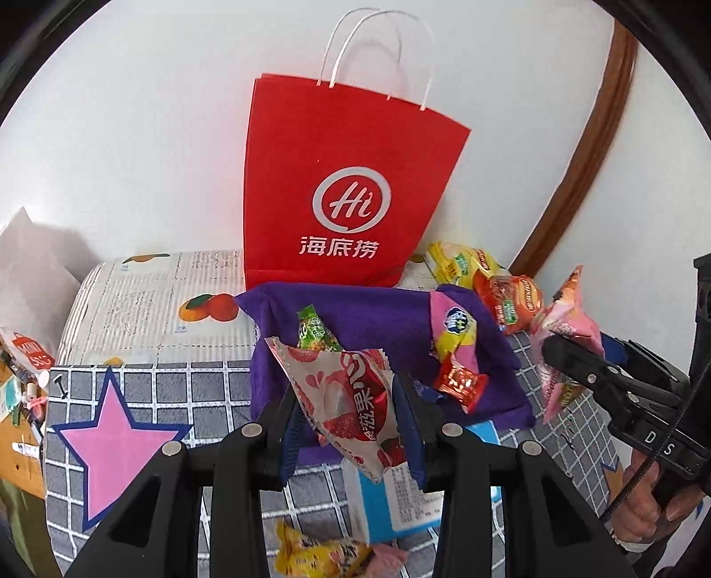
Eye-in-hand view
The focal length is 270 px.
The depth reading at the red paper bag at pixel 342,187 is 0.258 metres.
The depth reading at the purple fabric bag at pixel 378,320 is 0.373 metres.
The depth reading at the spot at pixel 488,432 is 0.235 metres.
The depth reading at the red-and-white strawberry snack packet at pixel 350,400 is 0.113 metres.
